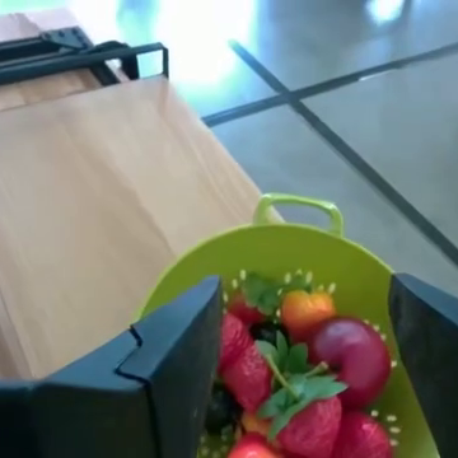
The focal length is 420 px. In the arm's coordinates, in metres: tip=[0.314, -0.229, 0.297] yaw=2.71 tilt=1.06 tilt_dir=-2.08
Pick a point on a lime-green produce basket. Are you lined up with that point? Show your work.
Lime-green produce basket: at (271, 248)
Where the gripper would land if it went straight down: (267, 408)
Gap right in the picture ≈ 0.001 m
Gap up in the picture ≈ 0.091 m
Picture right, in the arm's axes = (cos(yaw), sin(yaw)) = (cos(2.71), sin(2.71)) = (-0.908, 0.418)
Picture up, in the arm's axes = (-sin(yaw), cos(yaw)) = (-0.418, -0.908)
Move = gap right * picture right + gap up * picture up = 0.001 * (-0.908, 0.418) + 0.091 * (-0.418, -0.908) = (-0.039, -0.082) m
Target = tip + move = (0.314, -0.229) + (-0.039, -0.082) = (0.275, -0.311) m
Distance to move = sqrt((-0.039)^2 + (-0.082)^2) = 0.091 m
Lined up (within 0.02 m)? 0.091 >= 0.02, so no
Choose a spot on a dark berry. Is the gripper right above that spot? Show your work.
Dark berry: at (223, 412)
Where the gripper would land if it went straight down: (267, 408)
Gap right in the picture ≈ -0.018 m
Gap up in the picture ≈ 0.005 m
Picture right, in the arm's axes = (cos(yaw), sin(yaw)) = (cos(2.71), sin(2.71)) = (-0.908, 0.418)
Picture up, in the arm's axes = (-sin(yaw), cos(yaw)) = (-0.418, -0.908)
Move = gap right * picture right + gap up * picture up = -0.018 * (-0.908, 0.418) + 0.005 * (-0.418, -0.908) = (0.014, -0.012) m
Target = tip + move = (0.314, -0.229) + (0.014, -0.012) = (0.328, -0.241) m
Distance to move = sqrt(0.014^2 + (-0.012)^2) = 0.018 m
Lined up (within 0.02 m)? 0.018 < 0.02, so yes
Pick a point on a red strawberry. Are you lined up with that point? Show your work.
Red strawberry: at (356, 425)
Where the gripper would land if it went straight down: (267, 408)
Gap right in the picture ≈ 0.041 m
Gap up in the picture ≈ -0.005 m
Picture right, in the arm's axes = (cos(yaw), sin(yaw)) = (cos(2.71), sin(2.71)) = (-0.908, 0.418)
Picture up, in the arm's axes = (-sin(yaw), cos(yaw)) = (-0.418, -0.908)
Move = gap right * picture right + gap up * picture up = 0.041 * (-0.908, 0.418) + (-0.005) * (-0.418, -0.908) = (-0.035, 0.022) m
Target = tip + move = (0.314, -0.229) + (-0.035, 0.022) = (0.279, -0.207) m
Distance to move = sqrt((-0.035)^2 + 0.022^2) = 0.041 m
Lined up (within 0.02 m)? 0.041 >= 0.02, so no
